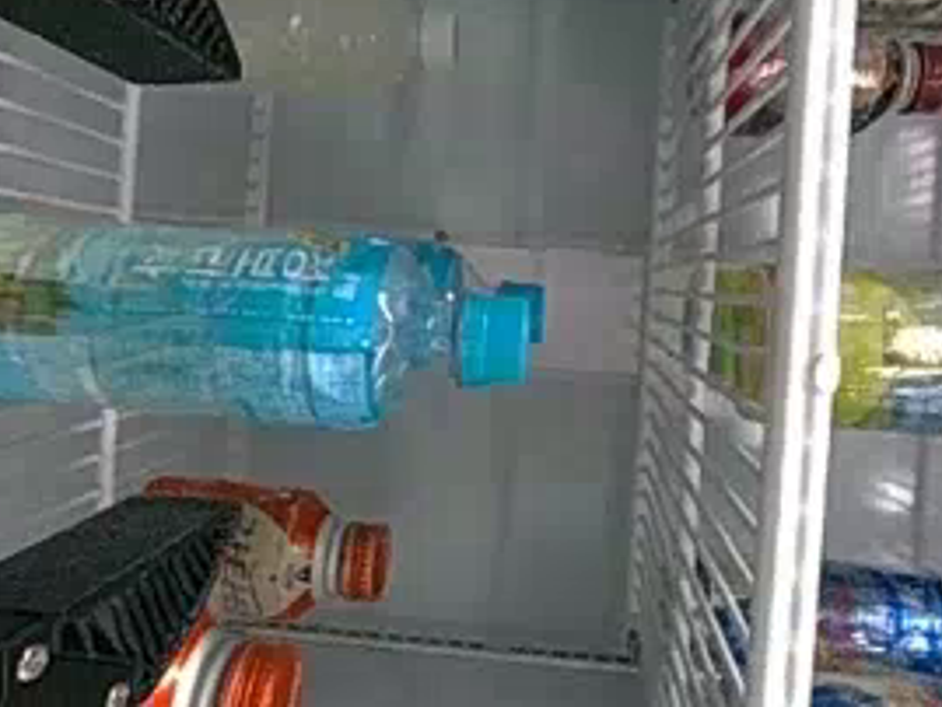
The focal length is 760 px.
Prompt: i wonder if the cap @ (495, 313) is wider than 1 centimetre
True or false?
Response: true

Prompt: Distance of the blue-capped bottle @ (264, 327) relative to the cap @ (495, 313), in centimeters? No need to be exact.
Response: 7 centimetres

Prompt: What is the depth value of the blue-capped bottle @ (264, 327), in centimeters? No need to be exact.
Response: 23 centimetres

